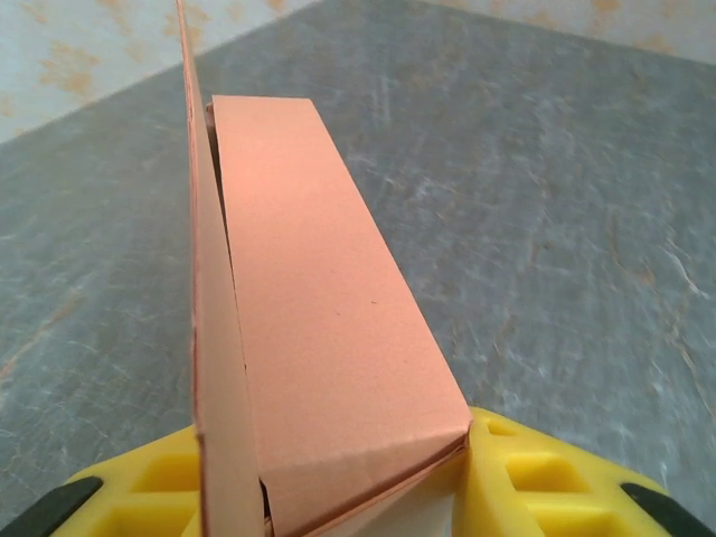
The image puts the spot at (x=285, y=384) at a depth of 7.8 cm.
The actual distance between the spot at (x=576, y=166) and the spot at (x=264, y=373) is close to 36.1 cm.
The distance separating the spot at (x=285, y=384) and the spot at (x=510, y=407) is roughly 18.6 cm.
